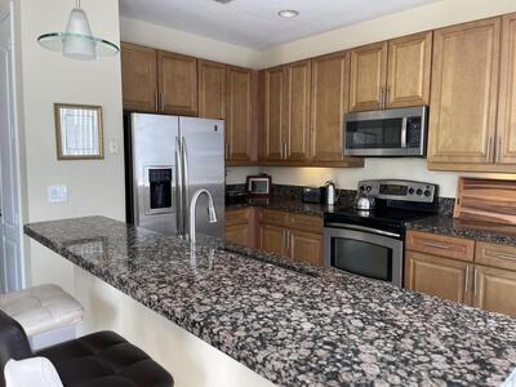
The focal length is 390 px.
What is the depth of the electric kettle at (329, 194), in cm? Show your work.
Opposite edges: (327, 180), (331, 205)
Physical span ≈ 27.4 cm
Span in pixels = √((331 − 327)² + (205 − 180)²) = 25 px
Depth = focal length × physical span / span in pixels = 390 × 27.4 / 25 = 427.4 cm
